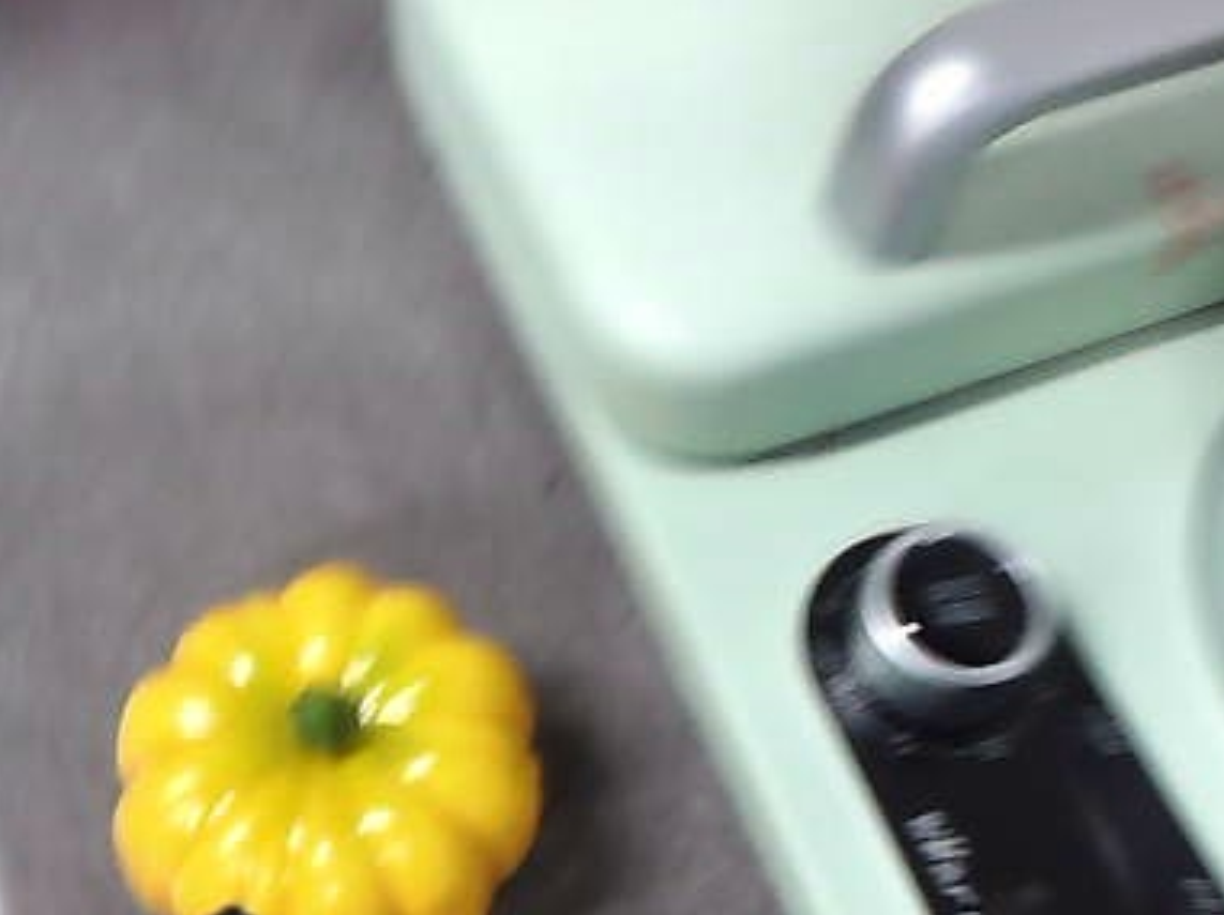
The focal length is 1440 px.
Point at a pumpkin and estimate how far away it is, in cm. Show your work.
Position in the image: (329, 772)
Endpoints: (146, 677), (514, 867)
Size in the image = sqrt((514 - 146)^2 + (867 - 677)^2) = 414 px
Real size: about 7.9 cm
Distance = focal length * real size / size in the image = 1440 * 7.9 / 414 = 27.5 cm
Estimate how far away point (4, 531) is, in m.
0.343
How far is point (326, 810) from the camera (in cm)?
25.9
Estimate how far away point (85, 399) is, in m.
0.360
